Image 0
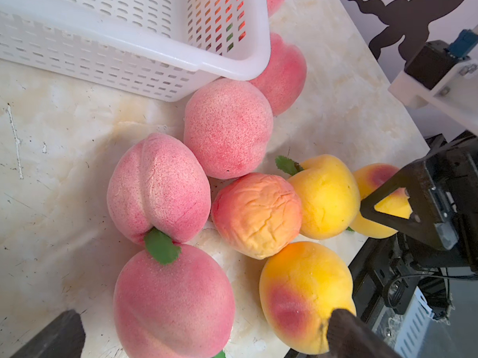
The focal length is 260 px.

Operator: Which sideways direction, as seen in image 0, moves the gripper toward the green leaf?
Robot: left
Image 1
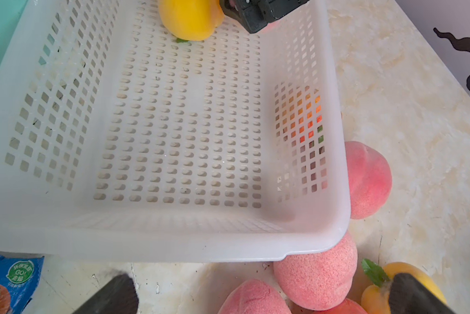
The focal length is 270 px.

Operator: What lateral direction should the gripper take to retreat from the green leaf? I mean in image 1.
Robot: left
